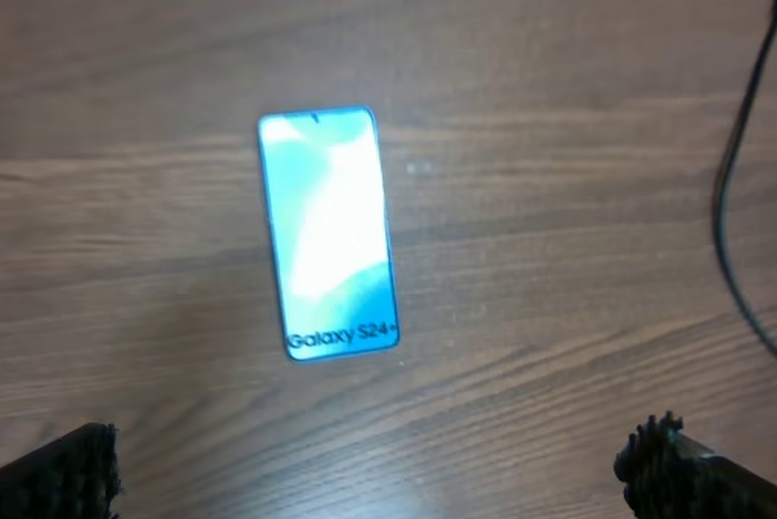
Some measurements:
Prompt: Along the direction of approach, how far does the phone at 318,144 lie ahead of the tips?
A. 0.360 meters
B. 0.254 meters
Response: B

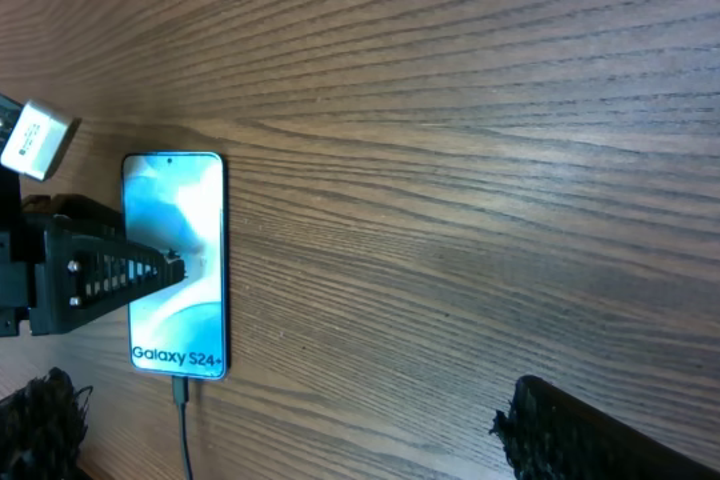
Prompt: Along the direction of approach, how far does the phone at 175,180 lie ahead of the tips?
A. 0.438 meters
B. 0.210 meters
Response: B

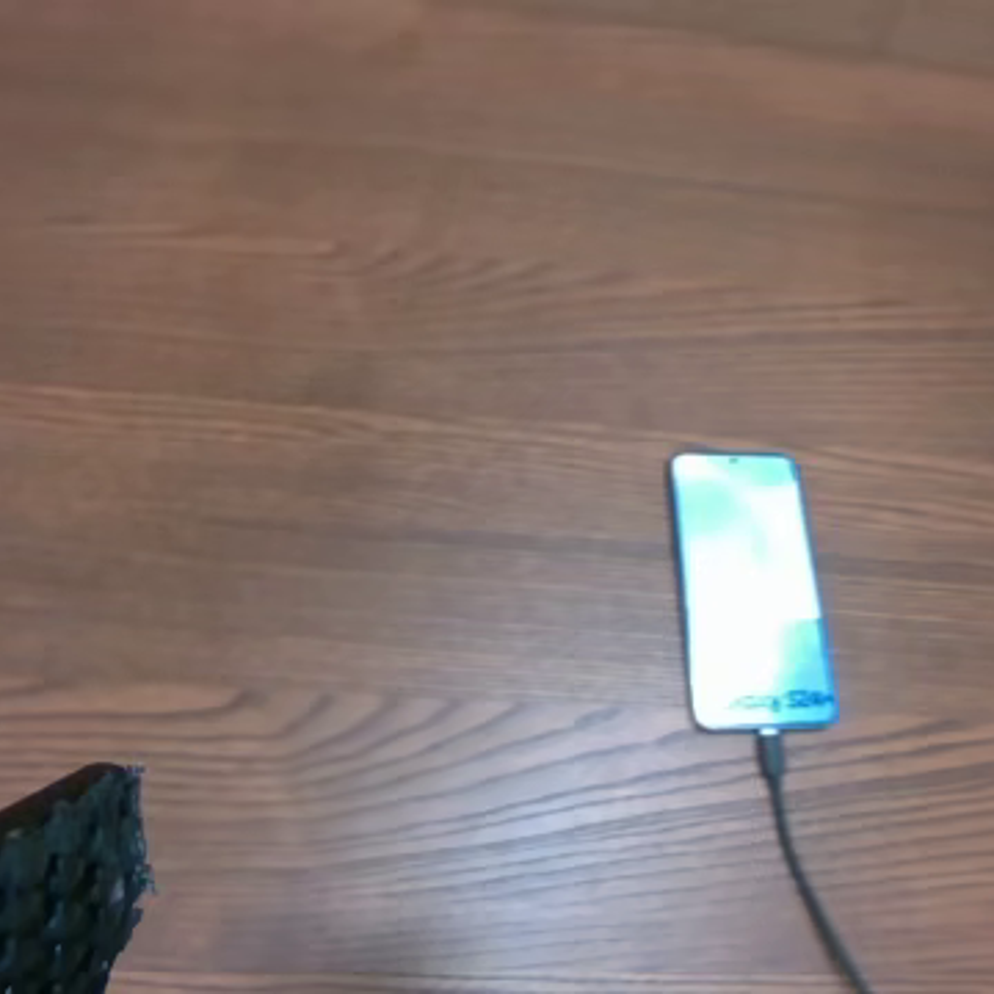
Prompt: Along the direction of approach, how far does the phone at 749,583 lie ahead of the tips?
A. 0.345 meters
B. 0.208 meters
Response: A

